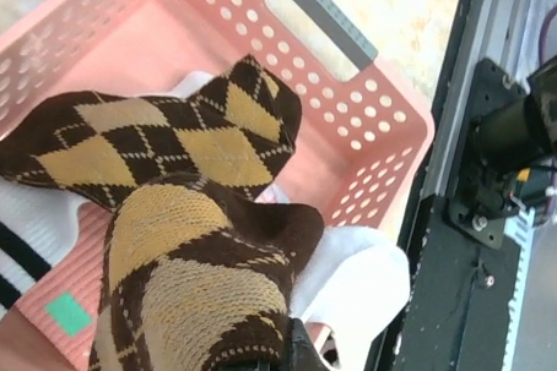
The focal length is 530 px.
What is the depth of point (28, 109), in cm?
30.7
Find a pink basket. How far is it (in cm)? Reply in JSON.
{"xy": [129, 28], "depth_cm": 34.9}
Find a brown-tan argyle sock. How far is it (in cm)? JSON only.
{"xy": [97, 141], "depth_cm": 25.7}
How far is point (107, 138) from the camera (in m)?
0.26
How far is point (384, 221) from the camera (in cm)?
32.0
